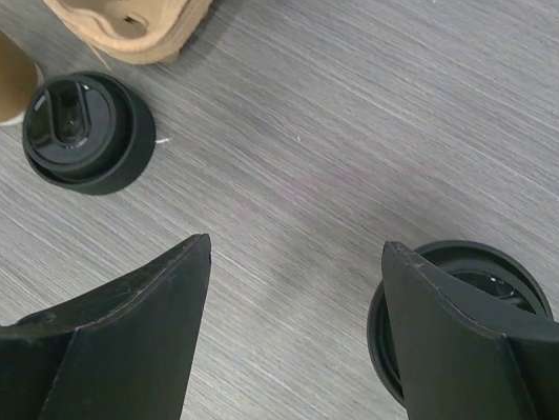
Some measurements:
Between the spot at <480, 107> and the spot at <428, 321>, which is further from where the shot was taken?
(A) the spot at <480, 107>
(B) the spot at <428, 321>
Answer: (A)
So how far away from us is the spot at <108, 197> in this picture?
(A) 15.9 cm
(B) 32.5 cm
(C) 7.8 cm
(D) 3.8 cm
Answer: (B)
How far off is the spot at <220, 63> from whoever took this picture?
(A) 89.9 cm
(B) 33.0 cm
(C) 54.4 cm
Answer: (B)
